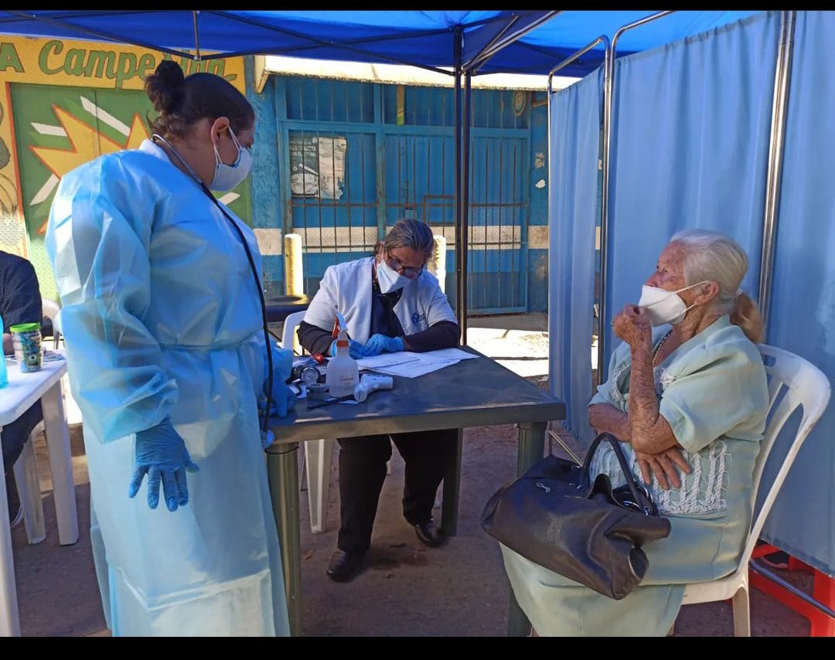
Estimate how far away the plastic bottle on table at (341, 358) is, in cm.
201.6
